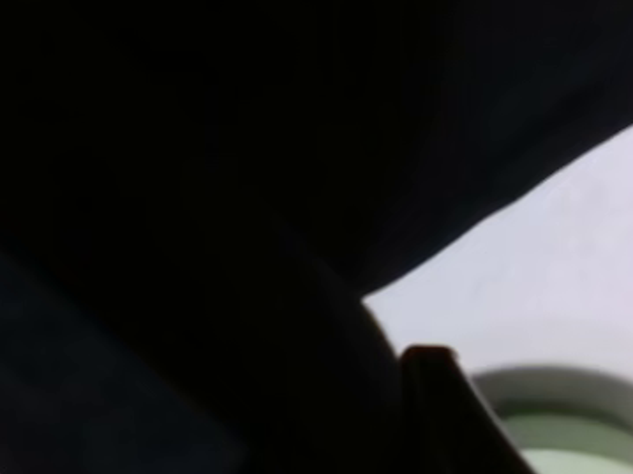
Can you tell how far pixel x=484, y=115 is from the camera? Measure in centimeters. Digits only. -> 18.6
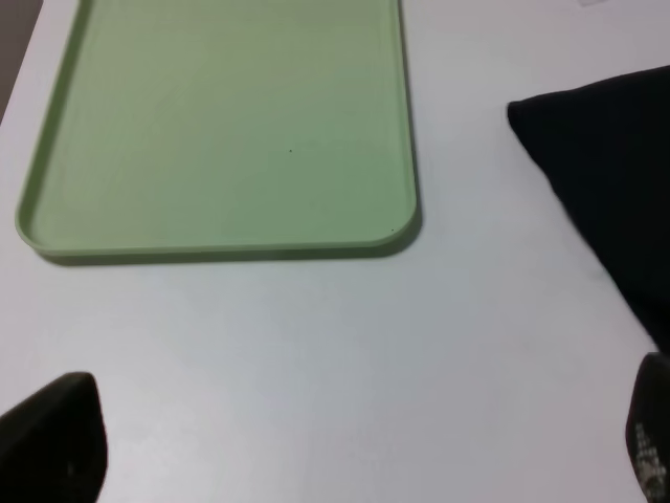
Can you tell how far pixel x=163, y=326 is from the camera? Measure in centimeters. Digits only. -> 38.9
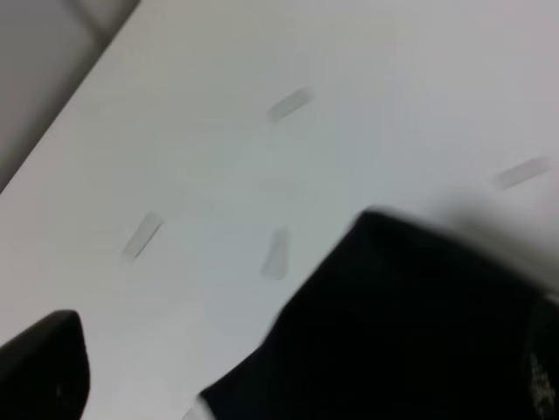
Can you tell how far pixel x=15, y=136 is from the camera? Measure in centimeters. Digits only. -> 45.4
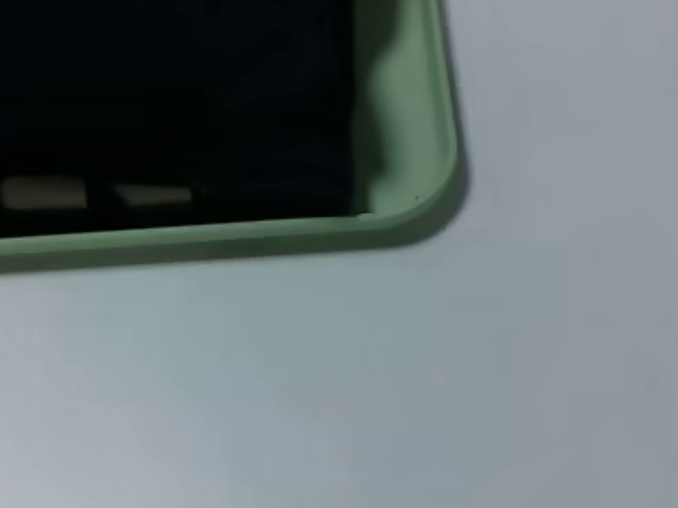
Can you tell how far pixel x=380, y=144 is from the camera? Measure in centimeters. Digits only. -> 43.7
